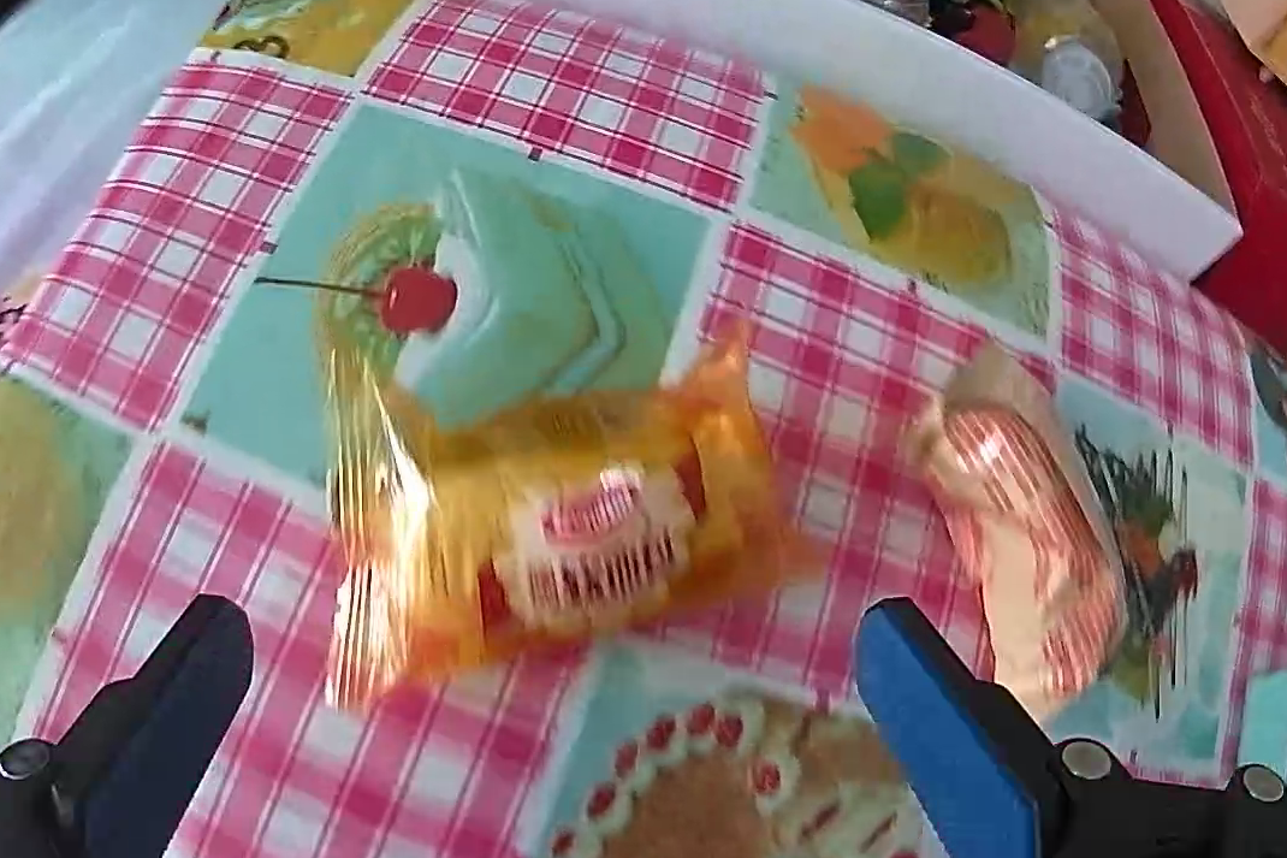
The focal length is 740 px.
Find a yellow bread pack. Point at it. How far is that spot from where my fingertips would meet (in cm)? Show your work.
Where the fingertips would meet: pixel (547, 589), depth ≈ 13.1 cm
Yellow bread pack: pixel (549, 521), depth ≈ 13.5 cm
Ahead = object depth - fingertip depth = 13.5 - 13.1 = 0.4 cm
Right of the fingertips ≈ 0.0 cm
Down from the fingertips ≈ -1.2 cm
Distance = √(ahead² + right² + down²) = √(0.4² + 0.0² + (-1.2)²) = 1.3 cm
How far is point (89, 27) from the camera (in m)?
0.25
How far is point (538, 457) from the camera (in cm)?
14.0
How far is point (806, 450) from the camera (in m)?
0.19
